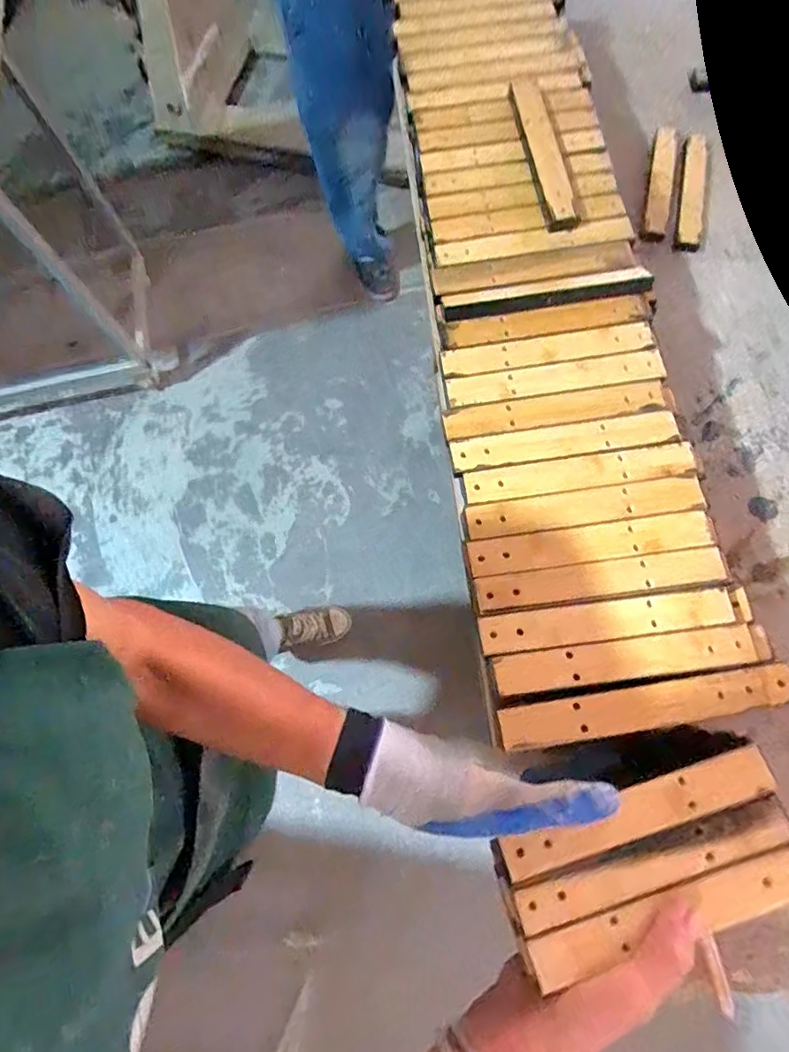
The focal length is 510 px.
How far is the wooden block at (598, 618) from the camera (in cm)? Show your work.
Edge pixels: (479, 639), (746, 604)
Actual size: about 19.5 cm
Apparent size = sqrt((746 - 479)^2 + (639 - 604)^2) = 269 px
Distance = focal length * actual size / apparent size = 510 * 19.5 / 269 = 37.0 cm
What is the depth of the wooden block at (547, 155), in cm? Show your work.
Edge pixels: (522, 80), (568, 226)
Actual size: about 14.5 cm
Apparent size = sqrt((568 - 522)^2 + (226 - 80)^2) = 153 px
Distance = focal length * actual size / apparent size = 510 * 14.5 / 153 = 48.3 cm
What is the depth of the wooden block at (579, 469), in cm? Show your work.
Edge pixels: (463, 490), (694, 458)
Actual size: about 18.5 cm
Apparent size = sqrt((694 - 463)^2 + (490 - 458)^2) = 233 px
Distance = focal length * actual size / apparent size = 510 * 18.5 / 233 = 40.5 cm
